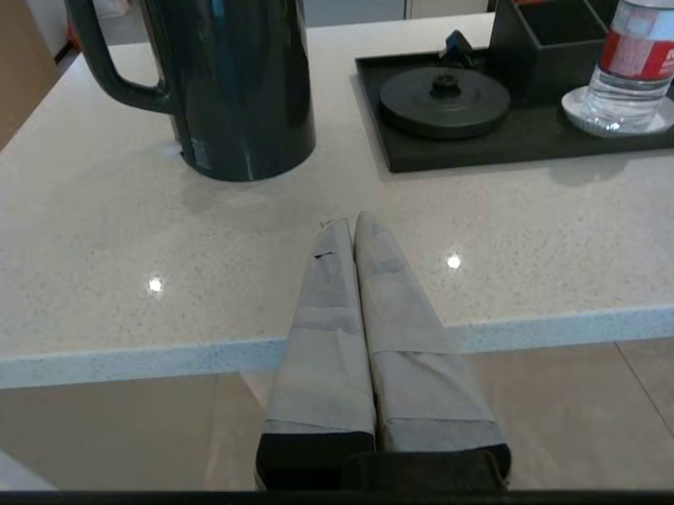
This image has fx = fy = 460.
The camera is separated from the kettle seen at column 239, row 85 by 0.385 meters.
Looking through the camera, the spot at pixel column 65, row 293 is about 0.351 meters away.
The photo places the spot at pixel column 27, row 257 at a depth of 0.383 meters.
